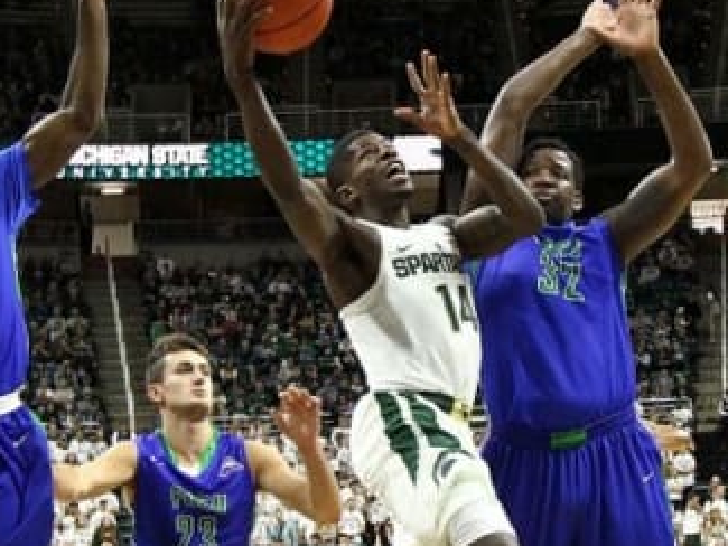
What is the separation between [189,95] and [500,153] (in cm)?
3144

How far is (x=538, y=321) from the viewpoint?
17.3 feet

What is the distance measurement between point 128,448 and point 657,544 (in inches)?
70.1

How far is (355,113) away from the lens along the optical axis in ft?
112

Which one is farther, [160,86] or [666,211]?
[160,86]

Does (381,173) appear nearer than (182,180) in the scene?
Yes

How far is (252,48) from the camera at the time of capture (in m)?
4.99

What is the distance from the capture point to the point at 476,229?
522cm

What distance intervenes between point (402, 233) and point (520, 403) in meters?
0.66

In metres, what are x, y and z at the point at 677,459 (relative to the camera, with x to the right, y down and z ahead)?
(4.60, 2.74, 23.95)

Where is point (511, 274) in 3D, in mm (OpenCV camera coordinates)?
(484, 4, 5374)

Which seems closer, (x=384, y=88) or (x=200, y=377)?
(x=200, y=377)

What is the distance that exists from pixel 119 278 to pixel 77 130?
29.9 metres

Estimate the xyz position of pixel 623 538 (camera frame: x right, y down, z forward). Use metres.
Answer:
(0.79, 0.81, 4.99)

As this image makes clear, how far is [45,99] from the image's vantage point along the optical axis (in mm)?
34850

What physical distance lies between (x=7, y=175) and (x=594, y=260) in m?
1.95

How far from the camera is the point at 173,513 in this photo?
5.35 metres

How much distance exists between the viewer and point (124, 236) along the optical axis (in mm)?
35636

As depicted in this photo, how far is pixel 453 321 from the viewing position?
198 inches

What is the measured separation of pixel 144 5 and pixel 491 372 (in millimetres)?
34403

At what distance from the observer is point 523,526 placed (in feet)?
16.6
